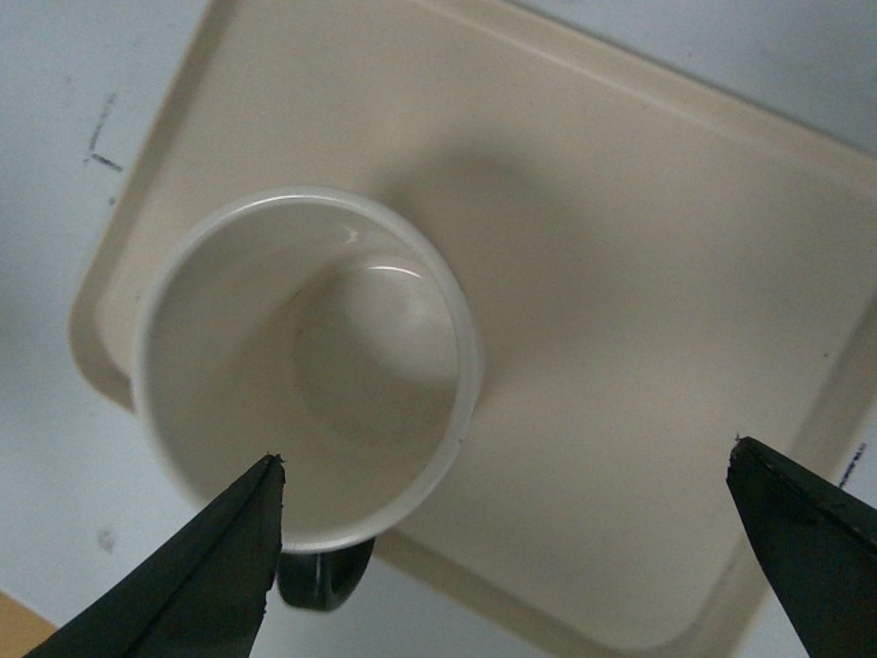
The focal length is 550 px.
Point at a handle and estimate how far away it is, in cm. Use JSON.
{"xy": [315, 581], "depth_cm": 15.6}
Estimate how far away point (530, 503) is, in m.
0.215
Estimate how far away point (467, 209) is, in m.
0.221
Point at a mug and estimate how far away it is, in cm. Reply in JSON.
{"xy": [306, 335], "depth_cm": 22.7}
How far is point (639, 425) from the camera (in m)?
0.209
